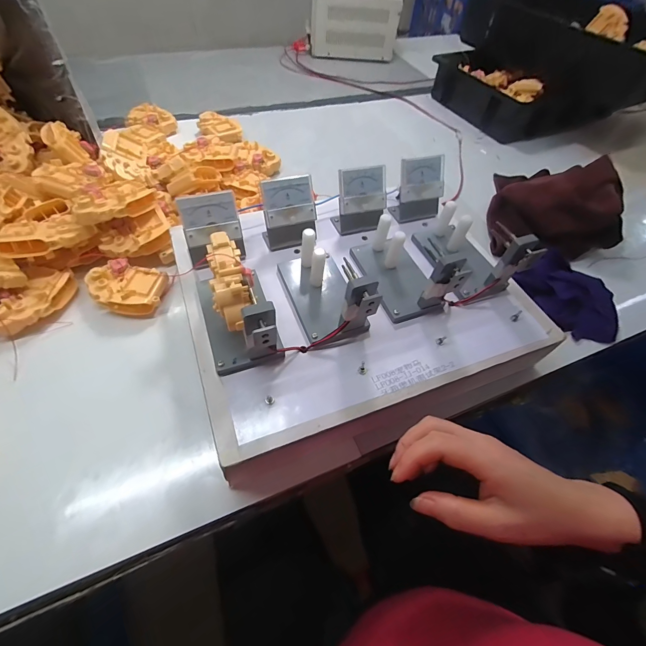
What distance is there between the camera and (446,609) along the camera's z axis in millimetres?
316

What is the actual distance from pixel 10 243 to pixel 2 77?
35.1 centimetres

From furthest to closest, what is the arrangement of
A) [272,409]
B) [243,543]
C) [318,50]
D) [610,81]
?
[318,50] > [610,81] > [243,543] > [272,409]

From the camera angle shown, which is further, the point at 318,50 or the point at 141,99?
the point at 318,50

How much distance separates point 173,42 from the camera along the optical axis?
7.021 feet

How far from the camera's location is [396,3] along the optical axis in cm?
92.9

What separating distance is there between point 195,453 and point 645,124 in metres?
1.417

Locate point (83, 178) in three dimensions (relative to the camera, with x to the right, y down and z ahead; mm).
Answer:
(-356, -212, 479)

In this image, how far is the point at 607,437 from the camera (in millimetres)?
957

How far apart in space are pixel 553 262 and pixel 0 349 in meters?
0.769

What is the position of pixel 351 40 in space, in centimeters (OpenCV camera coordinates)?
(8.3, -85.6, 99.6)

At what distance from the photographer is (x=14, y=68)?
1.607 feet

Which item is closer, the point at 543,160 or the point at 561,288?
the point at 561,288

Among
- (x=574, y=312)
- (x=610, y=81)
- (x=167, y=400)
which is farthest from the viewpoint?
(x=610, y=81)

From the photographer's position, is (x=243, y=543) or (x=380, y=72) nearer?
(x=243, y=543)

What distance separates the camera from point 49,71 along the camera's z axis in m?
0.475

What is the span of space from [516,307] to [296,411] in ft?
0.970

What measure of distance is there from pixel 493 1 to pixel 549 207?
62.1 cm

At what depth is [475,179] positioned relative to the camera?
0.705m

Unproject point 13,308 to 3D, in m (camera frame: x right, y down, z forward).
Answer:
(-0.365, -0.017, 0.384)

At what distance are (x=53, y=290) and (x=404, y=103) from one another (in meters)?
0.902

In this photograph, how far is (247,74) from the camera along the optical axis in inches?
36.02

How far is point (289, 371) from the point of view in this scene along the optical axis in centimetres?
34.0
